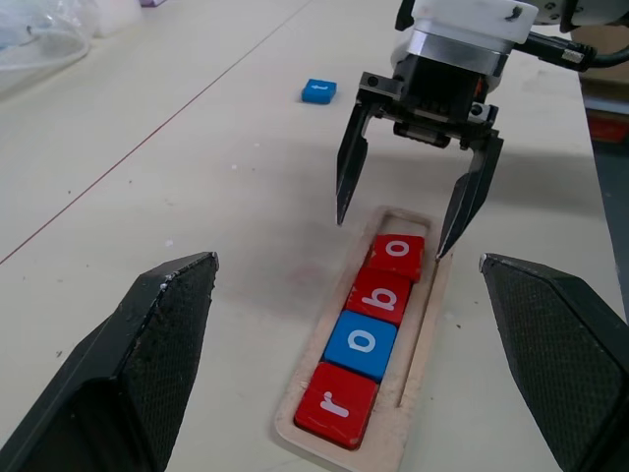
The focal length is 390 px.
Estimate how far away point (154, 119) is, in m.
0.376
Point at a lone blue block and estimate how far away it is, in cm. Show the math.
Position in the image: (319, 90)
Edges: (302, 90), (335, 94)
Span in the image = sqrt((335 - 302)^2 + (94 - 90)^2) = 33 px
Physical span: about 3.4 cm
Depth = focal length * physical span / span in the image = 390 * 3.4 / 33 = 40.2 cm
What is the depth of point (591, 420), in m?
0.063
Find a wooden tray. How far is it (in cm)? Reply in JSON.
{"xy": [425, 339], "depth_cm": 20.9}
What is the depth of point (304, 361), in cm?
20.3
